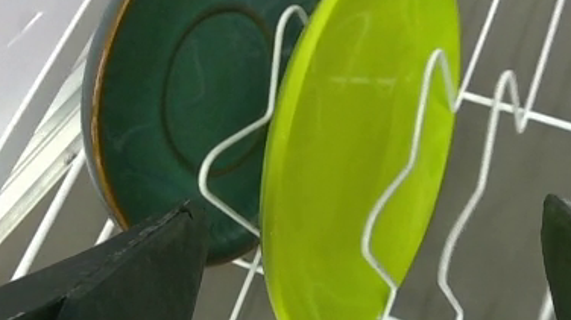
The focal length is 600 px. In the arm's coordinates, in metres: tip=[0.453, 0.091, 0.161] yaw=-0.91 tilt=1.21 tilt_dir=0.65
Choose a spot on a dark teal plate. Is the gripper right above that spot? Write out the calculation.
Dark teal plate: pixel (187, 73)
Going straight down, the gripper lands at: (368, 257)
Offset right in the picture ≈ -0.065 m
Offset up in the picture ≈ 0.061 m
Picture right, in the arm's axes = (cos(yaw), sin(yaw)) = (cos(-0.91), sin(-0.91)) = (0.614, -0.790)
Picture up, in the arm's axes = (-sin(yaw), cos(yaw)) = (0.790, 0.614)
Move = offset right × picture right + offset up × picture up = -0.065 × (0.614, -0.790) + 0.061 × (0.790, 0.614) = (0.008, 0.089) m
New position = tip + move = (0.453, 0.091) + (0.008, 0.089) = (0.461, 0.180) m
Distance to move = √(0.008² + 0.089²) = 0.089 m
Lined up (within 0.02 m)? 0.089 ≥ 0.02, so no
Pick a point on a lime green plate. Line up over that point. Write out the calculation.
Lime green plate: pixel (360, 141)
Going straight down, the gripper lands at: (368, 257)
Offset right in the picture ≈ -0.003 m
Offset up in the picture ≈ 0.039 m
Picture right, in the arm's axes = (cos(yaw), sin(yaw)) = (cos(-0.91), sin(-0.91)) = (0.614, -0.790)
Picture up, in the arm's axes = (-sin(yaw), cos(yaw)) = (0.790, 0.614)
Move = offset right × picture right + offset up × picture up = -0.003 × (0.614, -0.790) + 0.039 × (0.790, 0.614) = (0.029, 0.026) m
New position = tip + move = (0.453, 0.091) + (0.029, 0.026) = (0.482, 0.117) m
Distance to move = √(0.029² + 0.026²) = 0.039 m
Already lined up (within 0.02 m)? 0.039 ≥ 0.02, so no
